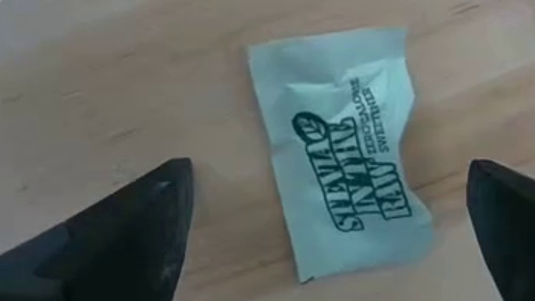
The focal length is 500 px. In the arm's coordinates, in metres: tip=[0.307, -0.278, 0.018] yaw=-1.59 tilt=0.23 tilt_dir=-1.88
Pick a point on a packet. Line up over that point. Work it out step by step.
Packet: at (332, 83)
Going straight down, the gripper lands at: (329, 175)
Gap right in the picture: about 0.001 m
Gap up in the picture: about 0.022 m
Picture right, in the arm's axes = (cos(yaw), sin(yaw)) = (cos(-1.59), sin(-1.59)) = (-0.019, -1.000)
Picture up, in the arm's axes = (-sin(yaw), cos(yaw)) = (1.000, -0.019)
Move = gap right * picture right + gap up * picture up = 0.001 * (-0.019, -1.000) + 0.022 * (1.000, -0.019) = (0.022, -0.001) m
Goal = tip + move = (0.307, -0.278) + (0.022, -0.001) = (0.329, -0.279) m
Distance to move = sqrt(0.022^2 + (-0.001)^2) = 0.022 m
Lined up already (within 0.02 m)? 0.022 >= 0.02, so no
